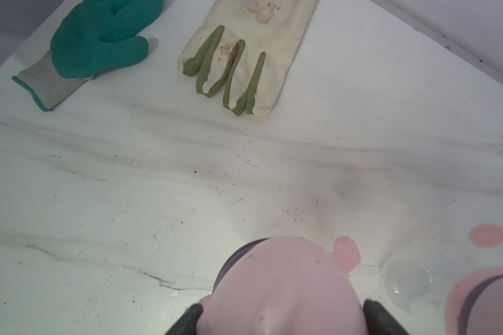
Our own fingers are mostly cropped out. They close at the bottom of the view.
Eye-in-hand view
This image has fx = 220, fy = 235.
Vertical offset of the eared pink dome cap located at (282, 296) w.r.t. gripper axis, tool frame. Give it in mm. Up 25 mm.
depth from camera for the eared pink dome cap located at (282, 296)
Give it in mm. 74 mm.
